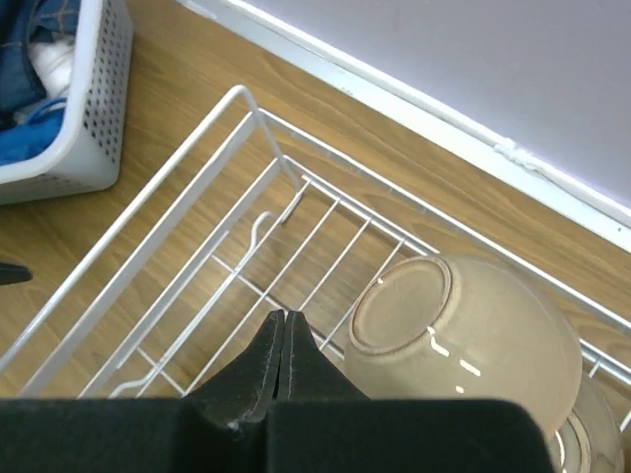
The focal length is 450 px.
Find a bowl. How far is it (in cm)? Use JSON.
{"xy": [447, 326], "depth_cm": 18.8}
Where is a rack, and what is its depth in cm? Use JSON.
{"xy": [237, 139], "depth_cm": 27.5}
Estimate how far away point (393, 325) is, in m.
0.203
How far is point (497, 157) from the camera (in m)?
0.349
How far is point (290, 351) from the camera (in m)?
0.106
